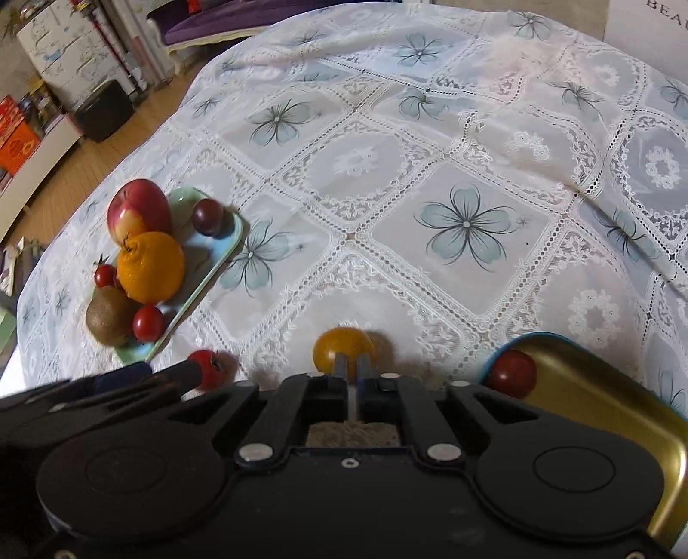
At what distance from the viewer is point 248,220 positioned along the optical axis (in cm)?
29.6

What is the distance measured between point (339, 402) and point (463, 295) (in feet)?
0.49

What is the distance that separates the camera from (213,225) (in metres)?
0.28

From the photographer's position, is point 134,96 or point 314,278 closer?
point 314,278

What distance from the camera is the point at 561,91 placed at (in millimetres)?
236

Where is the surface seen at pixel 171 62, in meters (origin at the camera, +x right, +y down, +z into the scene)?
(-1.290, -1.567, 1.608)

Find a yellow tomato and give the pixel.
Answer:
[344,346]

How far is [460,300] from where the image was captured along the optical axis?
0.705 ft

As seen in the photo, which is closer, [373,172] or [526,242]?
[526,242]

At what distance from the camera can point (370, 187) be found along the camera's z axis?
279 millimetres

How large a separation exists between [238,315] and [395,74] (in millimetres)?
383

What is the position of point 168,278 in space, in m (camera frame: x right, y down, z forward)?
(-0.164, -0.003, 0.253)

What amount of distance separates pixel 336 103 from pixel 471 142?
0.524 feet

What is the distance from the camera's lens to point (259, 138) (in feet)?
1.12

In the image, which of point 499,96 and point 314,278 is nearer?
point 314,278

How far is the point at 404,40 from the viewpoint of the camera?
37.9 centimetres

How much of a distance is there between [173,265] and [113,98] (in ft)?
6.89

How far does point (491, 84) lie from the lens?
0.29 metres
